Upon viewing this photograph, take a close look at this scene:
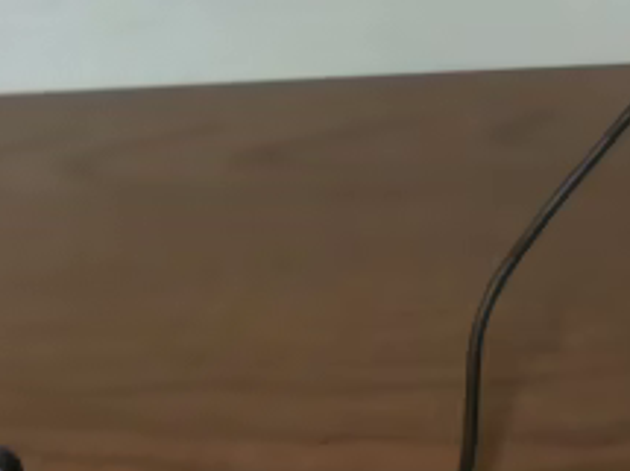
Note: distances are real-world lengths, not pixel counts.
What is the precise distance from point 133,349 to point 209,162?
6.42 inches

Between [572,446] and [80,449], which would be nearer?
[572,446]

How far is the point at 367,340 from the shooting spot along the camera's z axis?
1.269 feet

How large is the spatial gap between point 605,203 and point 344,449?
19.3 centimetres

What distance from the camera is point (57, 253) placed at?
48.6 cm

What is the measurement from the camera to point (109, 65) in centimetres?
64.0

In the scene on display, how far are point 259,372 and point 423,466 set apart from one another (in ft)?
0.282

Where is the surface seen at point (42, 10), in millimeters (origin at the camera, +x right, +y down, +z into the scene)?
(-163, -140, 627)

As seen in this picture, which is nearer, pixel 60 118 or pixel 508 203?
pixel 508 203

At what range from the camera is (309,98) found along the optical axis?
605 mm

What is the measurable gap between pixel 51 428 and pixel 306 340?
0.322 feet

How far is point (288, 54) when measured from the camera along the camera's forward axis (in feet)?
2.024

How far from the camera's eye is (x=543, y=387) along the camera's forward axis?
1.137 ft

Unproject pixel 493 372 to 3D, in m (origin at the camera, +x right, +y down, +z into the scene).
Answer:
(0.069, 0.053, 0.358)

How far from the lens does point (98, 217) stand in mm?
509

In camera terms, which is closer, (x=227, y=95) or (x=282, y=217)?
(x=282, y=217)

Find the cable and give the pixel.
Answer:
[476, 361]

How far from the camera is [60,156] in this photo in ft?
1.906
